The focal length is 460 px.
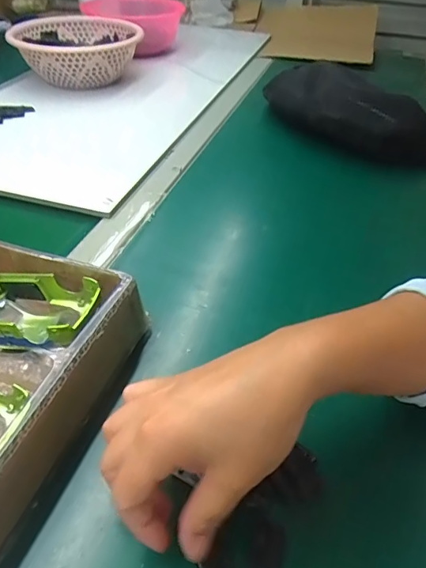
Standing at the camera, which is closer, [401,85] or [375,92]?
[375,92]

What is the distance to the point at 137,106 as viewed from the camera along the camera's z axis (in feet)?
2.503

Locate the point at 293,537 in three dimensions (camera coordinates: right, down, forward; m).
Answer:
(0.045, 0.141, 0.258)

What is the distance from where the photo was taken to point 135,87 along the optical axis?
29.88 inches

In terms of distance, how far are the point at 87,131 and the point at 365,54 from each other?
67.2cm

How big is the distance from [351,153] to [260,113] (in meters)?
0.147

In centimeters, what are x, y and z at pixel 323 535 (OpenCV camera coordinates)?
(6.2, 14.1, 26.0)

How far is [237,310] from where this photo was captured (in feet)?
1.249

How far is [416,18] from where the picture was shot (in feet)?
3.728

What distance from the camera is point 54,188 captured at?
0.651 m

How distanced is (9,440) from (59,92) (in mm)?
601

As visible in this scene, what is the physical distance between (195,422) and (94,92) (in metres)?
0.650

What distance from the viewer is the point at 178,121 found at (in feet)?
2.620

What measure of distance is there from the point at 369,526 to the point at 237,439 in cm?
11.8

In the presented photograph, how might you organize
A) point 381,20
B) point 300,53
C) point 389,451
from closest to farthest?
point 389,451
point 300,53
point 381,20

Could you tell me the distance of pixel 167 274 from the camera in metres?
0.406

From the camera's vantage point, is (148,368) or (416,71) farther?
(416,71)

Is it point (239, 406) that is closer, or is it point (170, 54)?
point (239, 406)

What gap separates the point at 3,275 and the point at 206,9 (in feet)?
3.099

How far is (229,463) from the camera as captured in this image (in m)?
0.207

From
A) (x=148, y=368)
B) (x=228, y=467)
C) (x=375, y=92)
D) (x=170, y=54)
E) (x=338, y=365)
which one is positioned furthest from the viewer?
(x=170, y=54)

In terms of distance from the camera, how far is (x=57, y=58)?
64.3 centimetres

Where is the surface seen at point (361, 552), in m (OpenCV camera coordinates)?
(0.082, 0.147, 0.254)
